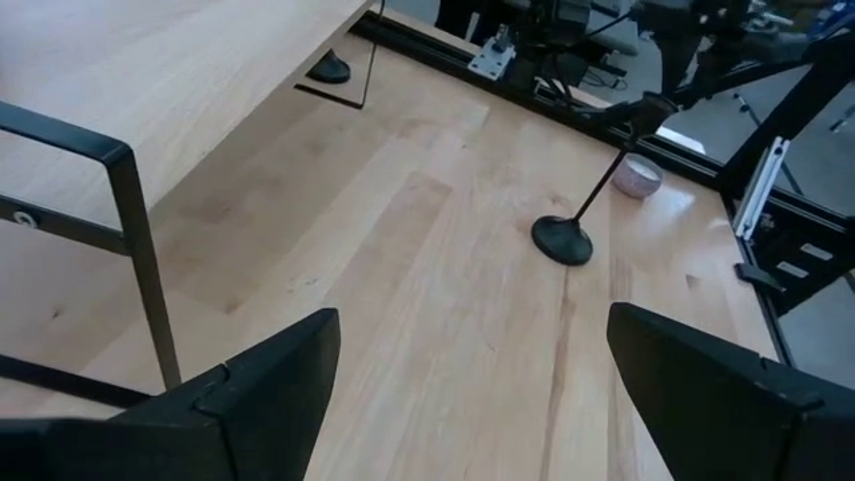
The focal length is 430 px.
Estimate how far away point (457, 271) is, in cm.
39.0
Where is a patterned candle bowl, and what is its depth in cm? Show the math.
Position in the image: (636, 179)
Edges: (618, 167), (659, 188)
Apparent size = √((659 − 618)² + (188 − 167)²) = 46 px
Physical size ≈ 6.0 cm
Depth = focal length × physical size / apparent size = 430 × 6.0 / 46 = 56.1 cm
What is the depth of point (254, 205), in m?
0.378
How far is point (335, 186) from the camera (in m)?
0.425
